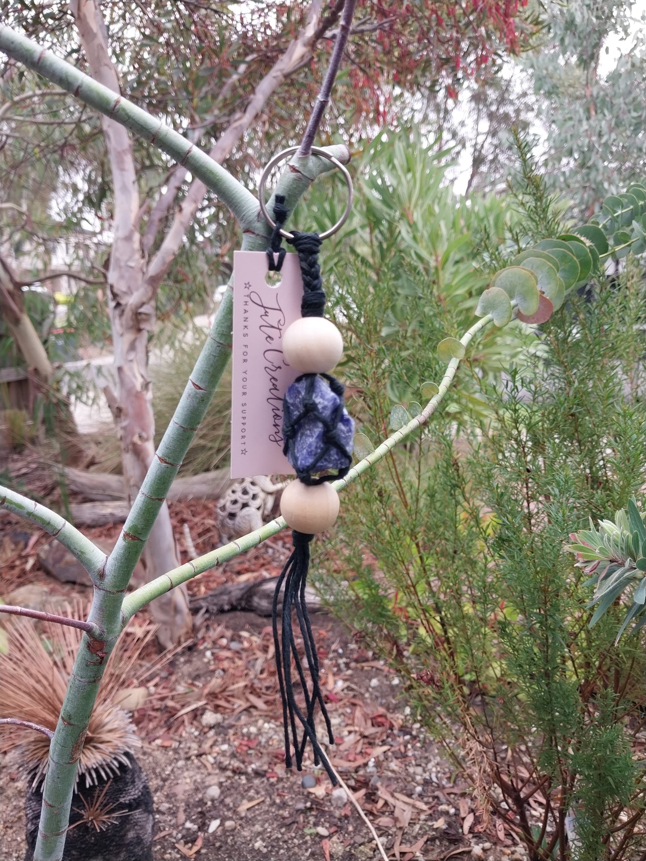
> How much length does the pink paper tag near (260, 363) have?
I make the pink paper tag near (260, 363) about 78 mm.
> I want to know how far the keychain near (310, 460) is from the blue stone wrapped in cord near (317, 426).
My estimate is 12 mm.
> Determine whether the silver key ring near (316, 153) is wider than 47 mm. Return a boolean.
False
